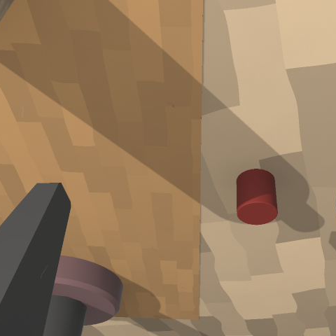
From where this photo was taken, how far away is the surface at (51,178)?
24.7 cm
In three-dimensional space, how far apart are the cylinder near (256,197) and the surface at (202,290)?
16.1 cm
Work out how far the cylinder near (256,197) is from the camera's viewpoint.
21.1 cm
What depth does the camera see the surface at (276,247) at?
28.4 cm
